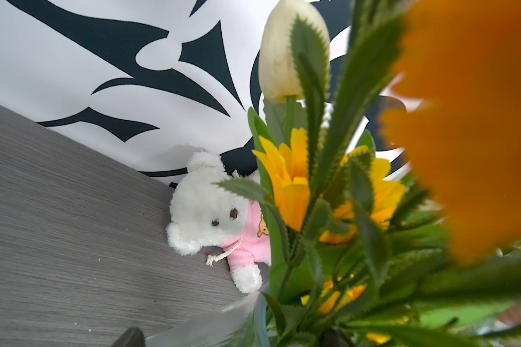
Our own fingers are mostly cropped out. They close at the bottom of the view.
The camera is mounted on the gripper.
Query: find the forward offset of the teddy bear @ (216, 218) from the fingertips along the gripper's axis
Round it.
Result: 9 in.
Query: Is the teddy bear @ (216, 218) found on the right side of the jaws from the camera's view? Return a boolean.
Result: False
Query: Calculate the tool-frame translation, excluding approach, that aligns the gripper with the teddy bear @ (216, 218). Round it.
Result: Left by 1 in; down by 3 in.
